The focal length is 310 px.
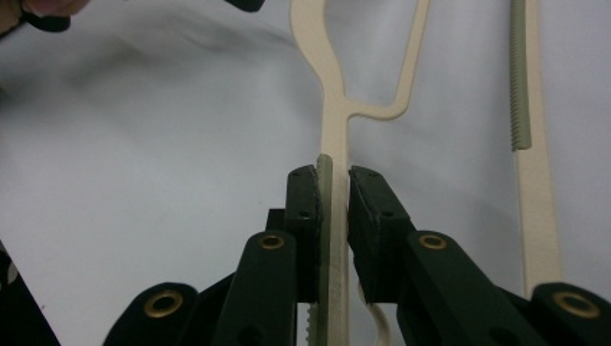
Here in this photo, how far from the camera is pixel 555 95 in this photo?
153 mm

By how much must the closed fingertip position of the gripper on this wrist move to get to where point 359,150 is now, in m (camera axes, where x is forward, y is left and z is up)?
(0.048, -0.019, 0.018)

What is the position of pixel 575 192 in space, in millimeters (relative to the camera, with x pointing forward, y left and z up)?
(132, -115, -9)

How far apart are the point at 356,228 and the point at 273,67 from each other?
14.0cm

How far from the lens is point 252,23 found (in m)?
0.22

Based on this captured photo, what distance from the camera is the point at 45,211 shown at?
18.0 centimetres

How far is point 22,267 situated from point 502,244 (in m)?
0.24

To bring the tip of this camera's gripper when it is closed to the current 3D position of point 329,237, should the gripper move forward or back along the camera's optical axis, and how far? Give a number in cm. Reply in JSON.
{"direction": "back", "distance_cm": 2.3}

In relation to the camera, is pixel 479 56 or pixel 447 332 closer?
pixel 447 332

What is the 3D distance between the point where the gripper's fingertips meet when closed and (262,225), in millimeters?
53

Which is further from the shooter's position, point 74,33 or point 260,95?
point 74,33

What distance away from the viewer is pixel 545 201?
108 millimetres

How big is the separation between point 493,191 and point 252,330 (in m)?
0.13

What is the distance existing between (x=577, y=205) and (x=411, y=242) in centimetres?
11.0

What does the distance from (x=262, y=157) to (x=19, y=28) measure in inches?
10.67

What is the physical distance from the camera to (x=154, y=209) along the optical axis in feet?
0.55

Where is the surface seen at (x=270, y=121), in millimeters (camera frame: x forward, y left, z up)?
(178, 20, 29)

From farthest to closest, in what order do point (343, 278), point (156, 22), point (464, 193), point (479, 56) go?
point (156, 22) > point (479, 56) > point (464, 193) > point (343, 278)

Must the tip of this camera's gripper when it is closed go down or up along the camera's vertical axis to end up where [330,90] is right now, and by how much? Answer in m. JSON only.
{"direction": "up", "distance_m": 0.038}

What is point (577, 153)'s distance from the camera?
13.9 cm

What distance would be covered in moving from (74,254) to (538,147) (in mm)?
226

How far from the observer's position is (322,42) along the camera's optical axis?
0.14m

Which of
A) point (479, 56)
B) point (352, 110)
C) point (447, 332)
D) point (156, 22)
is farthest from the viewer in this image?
point (156, 22)

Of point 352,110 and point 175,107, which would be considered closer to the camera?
point 352,110

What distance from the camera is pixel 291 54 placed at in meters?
0.20

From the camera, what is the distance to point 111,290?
15.2 cm

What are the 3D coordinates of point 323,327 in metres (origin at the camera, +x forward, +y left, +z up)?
(0.079, -0.005, -0.039)
